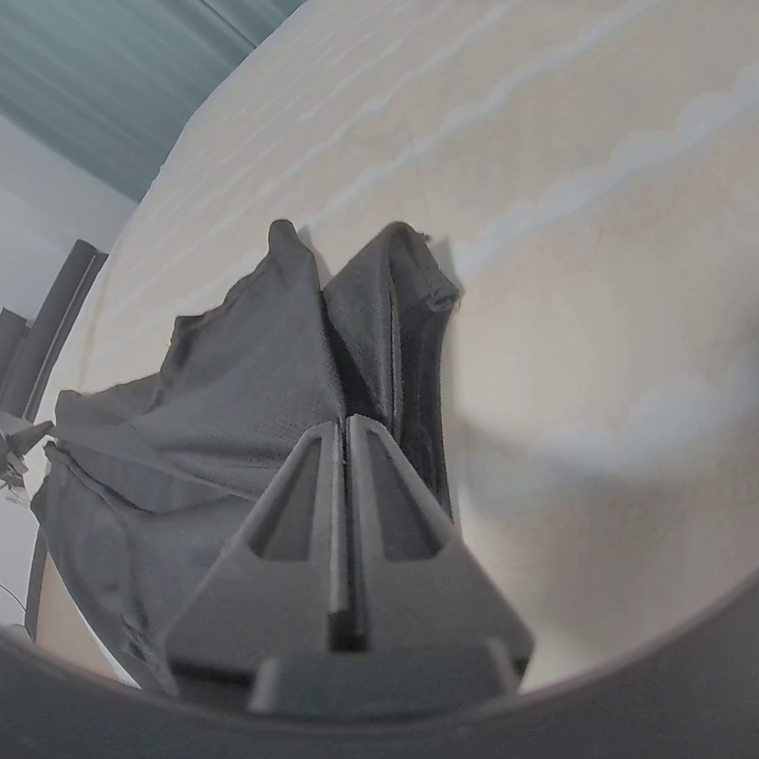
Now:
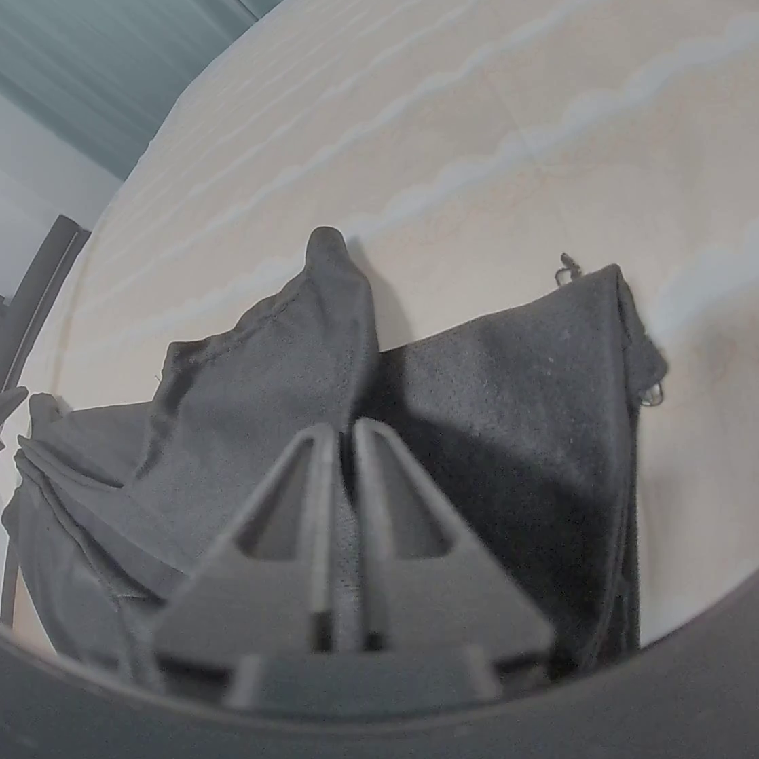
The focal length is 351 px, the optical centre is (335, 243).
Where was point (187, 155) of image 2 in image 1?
[193, 177]
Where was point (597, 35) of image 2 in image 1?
[480, 57]
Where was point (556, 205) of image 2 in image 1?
[423, 190]
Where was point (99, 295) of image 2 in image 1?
[120, 303]
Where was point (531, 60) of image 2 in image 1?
[431, 84]
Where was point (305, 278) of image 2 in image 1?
[269, 257]
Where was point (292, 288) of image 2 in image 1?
[261, 265]
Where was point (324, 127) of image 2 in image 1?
[293, 148]
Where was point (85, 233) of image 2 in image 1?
[102, 256]
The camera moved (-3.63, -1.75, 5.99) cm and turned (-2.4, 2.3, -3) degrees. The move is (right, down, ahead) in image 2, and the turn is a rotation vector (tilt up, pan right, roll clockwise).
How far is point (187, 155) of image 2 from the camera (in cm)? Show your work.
Match in image 1: (193, 177)
Lens distortion: too large to triangulate
Depth ≈ 50.0 cm
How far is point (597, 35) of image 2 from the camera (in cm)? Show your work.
Match in image 1: (480, 57)
Lens distortion: too large to triangulate
Depth ≈ 12.4 cm
